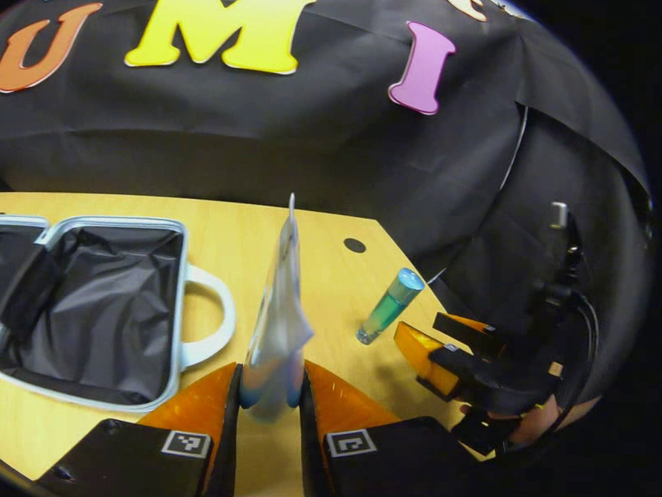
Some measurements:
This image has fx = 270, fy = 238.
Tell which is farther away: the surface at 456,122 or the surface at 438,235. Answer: the surface at 438,235
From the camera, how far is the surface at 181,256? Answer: about 28.9 centimeters
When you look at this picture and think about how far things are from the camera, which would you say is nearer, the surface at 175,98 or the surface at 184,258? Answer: the surface at 184,258
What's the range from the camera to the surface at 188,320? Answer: about 29.1 centimeters
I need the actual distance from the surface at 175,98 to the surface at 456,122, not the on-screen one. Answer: about 66.6 centimeters
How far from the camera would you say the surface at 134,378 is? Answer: about 18.2 centimeters
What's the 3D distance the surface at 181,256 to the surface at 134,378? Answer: about 18.0 centimeters
